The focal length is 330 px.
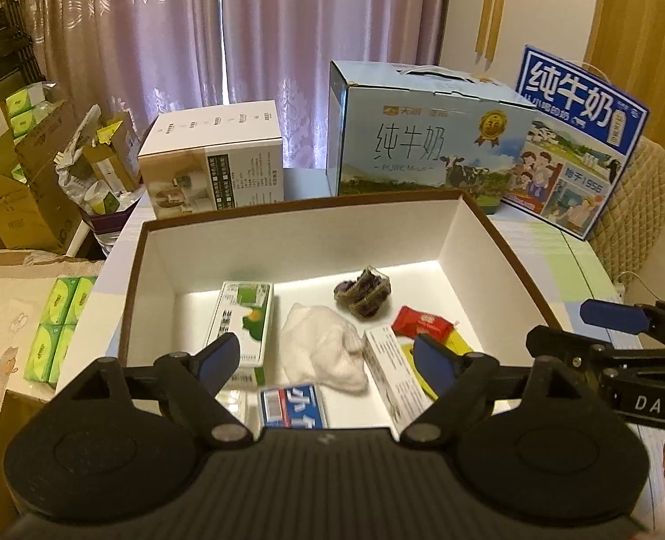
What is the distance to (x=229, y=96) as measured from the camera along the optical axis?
116.4 centimetres

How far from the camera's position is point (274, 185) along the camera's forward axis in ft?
1.355

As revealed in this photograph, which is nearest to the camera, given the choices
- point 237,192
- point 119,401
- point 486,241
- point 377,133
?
point 119,401

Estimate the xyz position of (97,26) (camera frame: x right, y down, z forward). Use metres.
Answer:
(-0.996, -1.019, 0.831)

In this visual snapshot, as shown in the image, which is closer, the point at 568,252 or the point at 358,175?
the point at 358,175

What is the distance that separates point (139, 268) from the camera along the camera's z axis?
0.835 ft

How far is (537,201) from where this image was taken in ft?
1.625

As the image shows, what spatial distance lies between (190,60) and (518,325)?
140.9cm

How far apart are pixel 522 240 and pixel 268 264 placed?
0.399 metres

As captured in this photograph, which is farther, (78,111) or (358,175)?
(78,111)

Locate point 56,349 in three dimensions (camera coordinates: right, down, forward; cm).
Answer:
(-53.7, 16.3, 46.5)

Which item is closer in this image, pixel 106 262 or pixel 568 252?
pixel 106 262

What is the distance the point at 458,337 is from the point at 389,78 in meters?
0.314

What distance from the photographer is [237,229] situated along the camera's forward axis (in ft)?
1.034

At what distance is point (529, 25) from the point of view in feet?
1.616

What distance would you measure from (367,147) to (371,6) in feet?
3.227

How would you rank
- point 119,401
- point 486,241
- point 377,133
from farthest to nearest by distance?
point 377,133
point 486,241
point 119,401

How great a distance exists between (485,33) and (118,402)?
3.345ft

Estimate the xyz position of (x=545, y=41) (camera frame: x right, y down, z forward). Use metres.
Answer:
(0.454, -0.473, 0.461)

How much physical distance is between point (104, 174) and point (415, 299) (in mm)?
898

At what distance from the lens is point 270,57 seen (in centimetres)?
108.4

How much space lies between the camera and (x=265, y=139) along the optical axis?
0.363m

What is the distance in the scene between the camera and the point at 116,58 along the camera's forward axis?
3.168 ft
